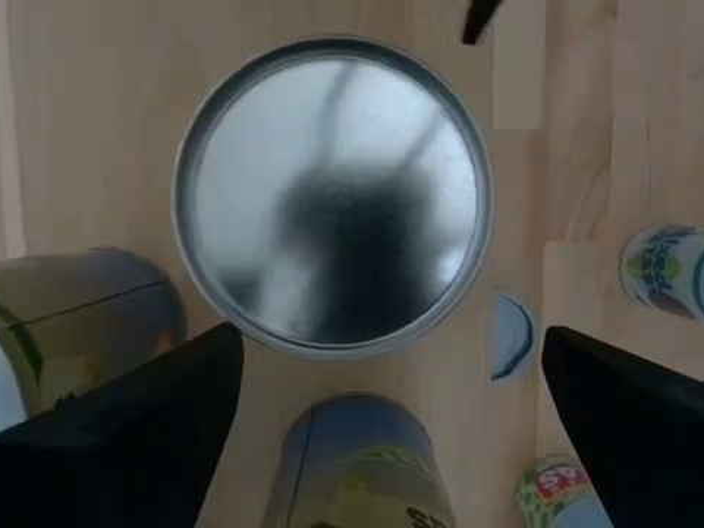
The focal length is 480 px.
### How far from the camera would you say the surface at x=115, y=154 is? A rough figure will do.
20 centimetres, roughly.

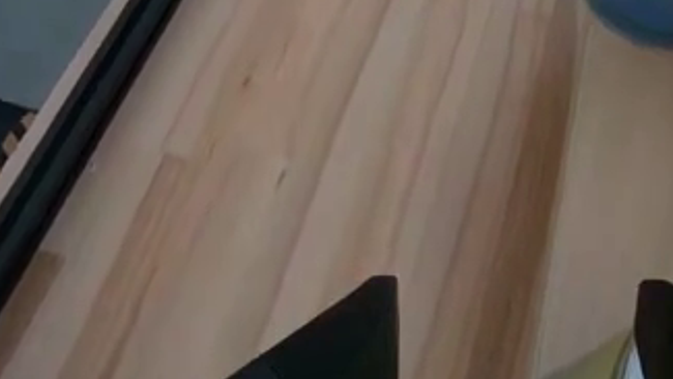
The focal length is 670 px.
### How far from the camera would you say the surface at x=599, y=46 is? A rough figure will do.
29 centimetres, roughly.

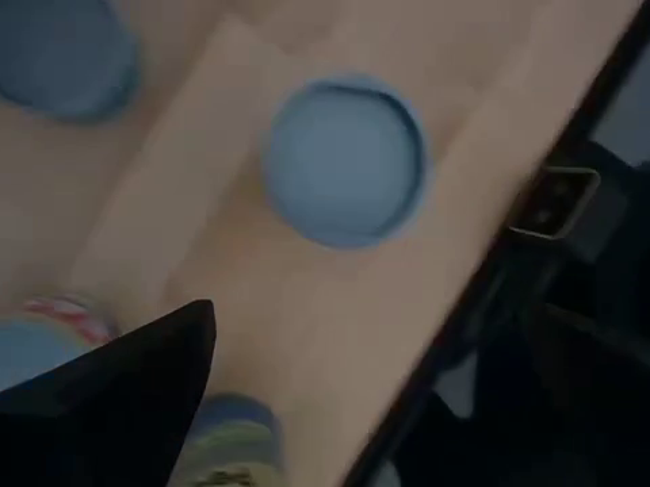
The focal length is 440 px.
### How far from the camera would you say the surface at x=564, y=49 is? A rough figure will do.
27 centimetres, roughly.

